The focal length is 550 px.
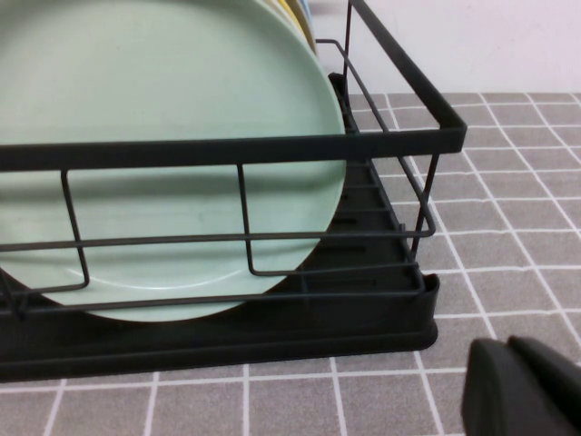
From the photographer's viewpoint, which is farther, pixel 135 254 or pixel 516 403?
pixel 135 254

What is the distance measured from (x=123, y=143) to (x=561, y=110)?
0.482 metres

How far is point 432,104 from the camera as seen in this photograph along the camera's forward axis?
0.941ft

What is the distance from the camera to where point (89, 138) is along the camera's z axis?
0.928 ft

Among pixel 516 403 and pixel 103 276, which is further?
pixel 103 276

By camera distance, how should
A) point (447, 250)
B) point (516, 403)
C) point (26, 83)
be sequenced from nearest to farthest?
point (516, 403) → point (26, 83) → point (447, 250)

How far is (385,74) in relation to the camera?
56.1 centimetres

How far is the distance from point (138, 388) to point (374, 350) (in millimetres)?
133

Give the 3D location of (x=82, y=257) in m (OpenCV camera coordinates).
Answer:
(-0.107, 0.014, 0.286)

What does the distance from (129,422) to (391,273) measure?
17.3cm

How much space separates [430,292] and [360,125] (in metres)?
0.242

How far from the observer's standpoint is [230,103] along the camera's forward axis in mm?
286

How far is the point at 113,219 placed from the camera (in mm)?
300

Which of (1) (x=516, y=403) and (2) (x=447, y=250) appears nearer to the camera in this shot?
(1) (x=516, y=403)

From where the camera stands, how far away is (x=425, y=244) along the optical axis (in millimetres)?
397

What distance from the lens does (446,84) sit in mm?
579

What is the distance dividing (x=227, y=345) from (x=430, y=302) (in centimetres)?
11.9

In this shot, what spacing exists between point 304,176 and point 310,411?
0.126 metres

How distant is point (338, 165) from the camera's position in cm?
29.5

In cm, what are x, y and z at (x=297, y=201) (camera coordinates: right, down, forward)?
(0.5, -1.6, 31.1)

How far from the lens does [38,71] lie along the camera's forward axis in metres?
0.266

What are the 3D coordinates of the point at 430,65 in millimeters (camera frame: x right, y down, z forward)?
(145, -167, 566)

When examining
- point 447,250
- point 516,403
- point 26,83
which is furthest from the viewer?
point 447,250
